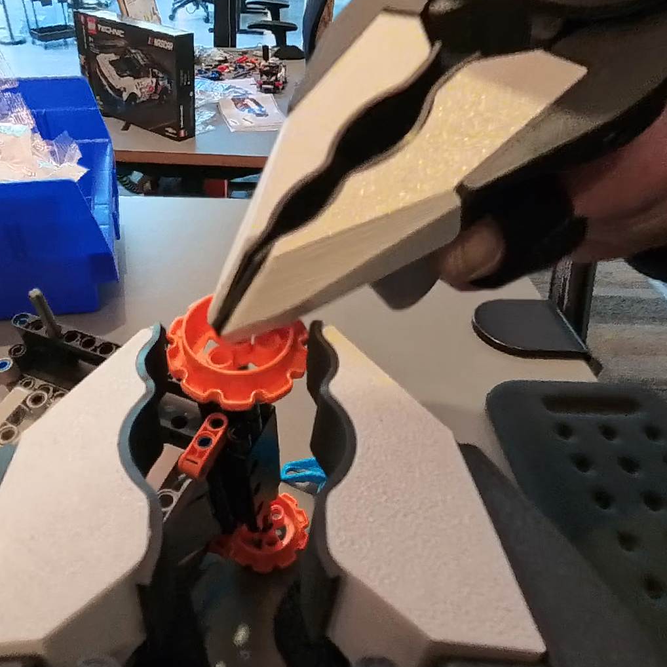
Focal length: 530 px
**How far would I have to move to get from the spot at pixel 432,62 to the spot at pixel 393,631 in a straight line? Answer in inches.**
roughly 5.5 in

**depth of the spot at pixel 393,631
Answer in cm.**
It's about 6.3 cm away.

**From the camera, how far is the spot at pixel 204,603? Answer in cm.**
About 21.4 cm from the camera.

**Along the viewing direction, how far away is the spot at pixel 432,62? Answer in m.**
About 0.153 m from the camera.

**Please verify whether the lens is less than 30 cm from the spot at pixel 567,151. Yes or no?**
yes

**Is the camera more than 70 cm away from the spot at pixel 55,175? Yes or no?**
no

